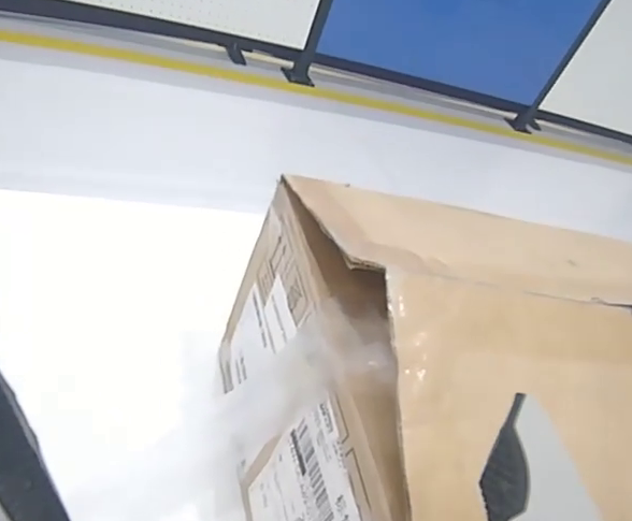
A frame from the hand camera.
The estimated depth of pixel (274, 98) from the camera is 8.1 feet.
Pixel (84, 265) and pixel (523, 80) sit about 10.2 feet from each other.
From the lens, pixel (562, 32) is about 9.6 feet away.
Seen from the camera, pixel (407, 100) lies further off than pixel (84, 265) by about 8.4 feet.
Pixel (523, 80) lies at roughly 10.1 feet from the camera.
From where the picture was taken, pixel (514, 74) is about 10.0 feet away.
The segment joining pixel (116, 45) and pixel (274, 98) has a length of 2.3 feet.
Pixel (116, 45) appears at a camera distance of 7.5 feet.
